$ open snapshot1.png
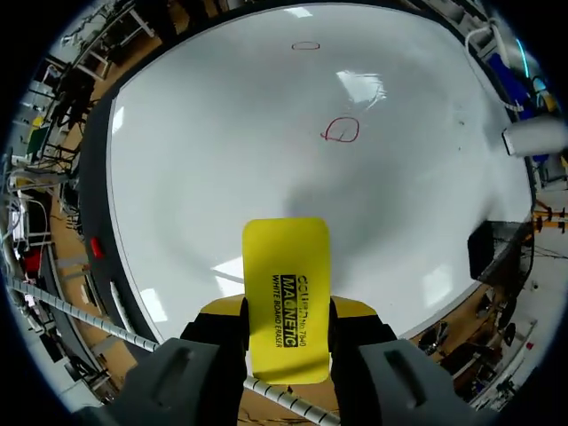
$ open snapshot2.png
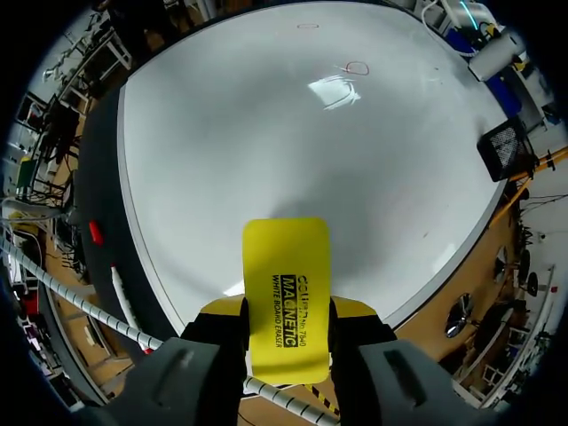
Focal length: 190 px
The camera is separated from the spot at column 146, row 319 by one hundred fifty-six millimetres.
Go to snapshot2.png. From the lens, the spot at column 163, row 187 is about one hundred sixty-seven millimetres away.
